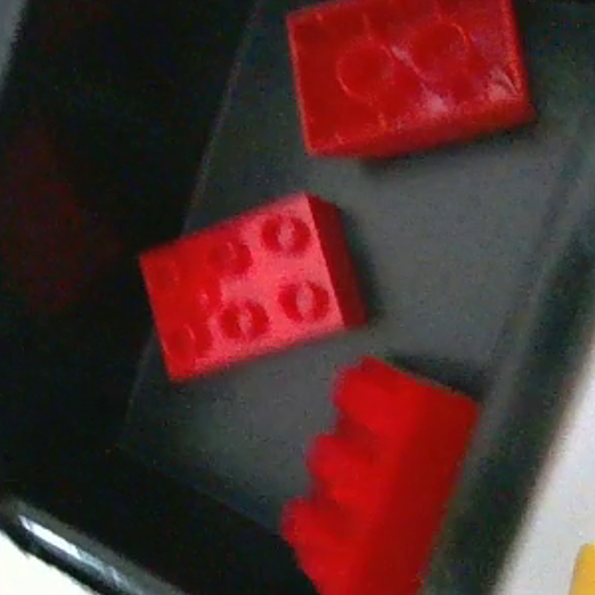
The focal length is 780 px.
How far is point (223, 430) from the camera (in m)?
0.206
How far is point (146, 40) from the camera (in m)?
0.175
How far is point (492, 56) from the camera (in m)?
0.158
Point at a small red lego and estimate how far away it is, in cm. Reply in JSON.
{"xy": [261, 281], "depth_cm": 18.2}
